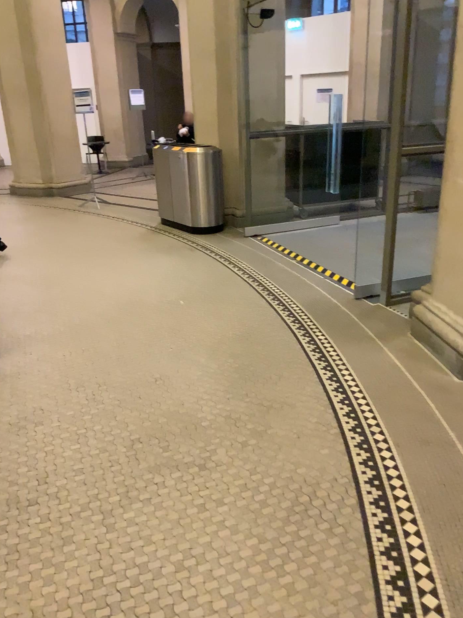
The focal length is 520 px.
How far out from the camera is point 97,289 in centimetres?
457

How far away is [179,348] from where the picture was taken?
3.45 metres

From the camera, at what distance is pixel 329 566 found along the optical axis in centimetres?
182

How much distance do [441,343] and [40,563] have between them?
2.41m

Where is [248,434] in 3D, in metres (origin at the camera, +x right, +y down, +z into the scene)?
(0.08, 0.61, 2.56)

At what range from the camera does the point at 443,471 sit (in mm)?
2241

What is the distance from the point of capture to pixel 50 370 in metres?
3.22

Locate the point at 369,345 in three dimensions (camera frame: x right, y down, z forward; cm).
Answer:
(89, 24, 339)

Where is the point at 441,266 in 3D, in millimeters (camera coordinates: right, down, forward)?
(1304, -263, 3257)

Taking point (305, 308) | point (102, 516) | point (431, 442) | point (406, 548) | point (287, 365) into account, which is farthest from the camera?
point (305, 308)

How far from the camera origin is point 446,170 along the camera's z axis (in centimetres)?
305

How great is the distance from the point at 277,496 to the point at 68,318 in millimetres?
2425

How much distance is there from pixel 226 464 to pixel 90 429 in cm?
74

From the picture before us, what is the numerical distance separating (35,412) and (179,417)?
2.53 ft

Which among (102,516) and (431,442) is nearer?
(102,516)

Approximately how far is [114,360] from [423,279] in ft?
8.57

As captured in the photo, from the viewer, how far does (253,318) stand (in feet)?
12.7

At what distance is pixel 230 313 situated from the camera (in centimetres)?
398

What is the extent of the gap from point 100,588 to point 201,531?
403 mm

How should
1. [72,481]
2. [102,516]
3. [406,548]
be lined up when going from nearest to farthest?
[406,548], [102,516], [72,481]

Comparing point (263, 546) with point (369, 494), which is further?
point (369, 494)

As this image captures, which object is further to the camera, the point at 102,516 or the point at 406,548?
the point at 102,516

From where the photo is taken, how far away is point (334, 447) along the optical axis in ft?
7.95
